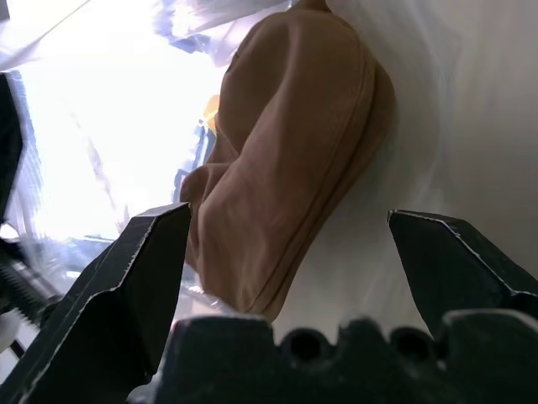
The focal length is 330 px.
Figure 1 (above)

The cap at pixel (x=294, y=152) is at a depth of 0.109 meters.
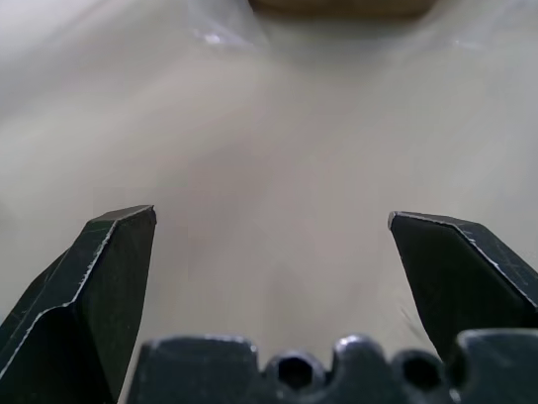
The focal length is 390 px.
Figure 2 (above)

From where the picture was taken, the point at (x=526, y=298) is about 0.061 meters away.
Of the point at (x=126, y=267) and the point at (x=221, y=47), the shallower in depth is the point at (x=126, y=267).
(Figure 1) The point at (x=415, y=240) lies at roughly 0.089 meters from the camera.
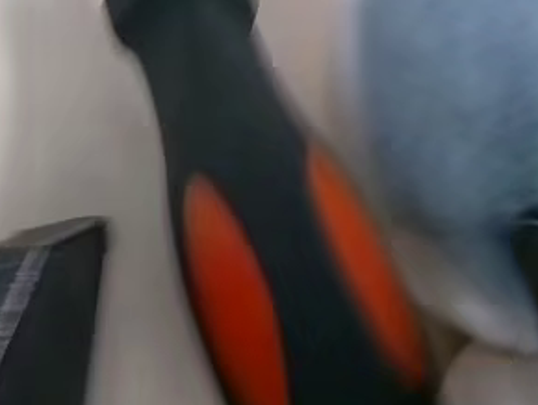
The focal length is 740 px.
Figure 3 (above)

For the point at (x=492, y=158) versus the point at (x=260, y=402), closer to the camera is the point at (x=260, y=402).
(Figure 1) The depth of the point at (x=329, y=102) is 0.107 meters.
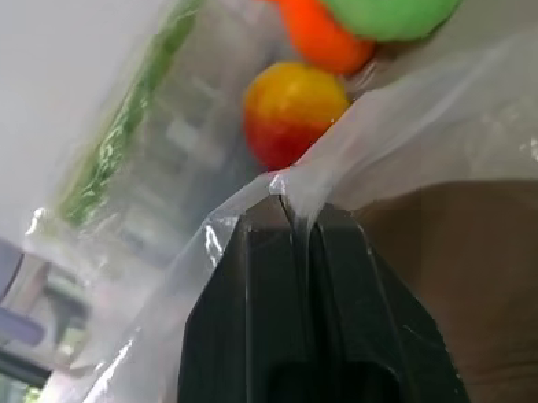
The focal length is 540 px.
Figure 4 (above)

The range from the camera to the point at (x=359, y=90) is 0.362 meters.
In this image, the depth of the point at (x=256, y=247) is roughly 0.077 meters.
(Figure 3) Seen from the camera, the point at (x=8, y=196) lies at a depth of 0.120 meters.
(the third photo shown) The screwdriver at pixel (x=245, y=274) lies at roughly 0.088 meters from the camera.
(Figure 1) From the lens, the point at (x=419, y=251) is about 0.087 meters away.
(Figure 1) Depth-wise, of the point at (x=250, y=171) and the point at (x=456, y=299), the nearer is the point at (x=456, y=299).
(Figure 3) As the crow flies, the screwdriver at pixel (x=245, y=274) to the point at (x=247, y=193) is 0.011 meters.
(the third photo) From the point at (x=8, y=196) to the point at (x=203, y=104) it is 0.041 meters.
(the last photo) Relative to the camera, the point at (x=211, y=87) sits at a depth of 0.374 meters.
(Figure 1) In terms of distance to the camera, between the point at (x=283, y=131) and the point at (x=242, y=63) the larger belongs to the point at (x=242, y=63).
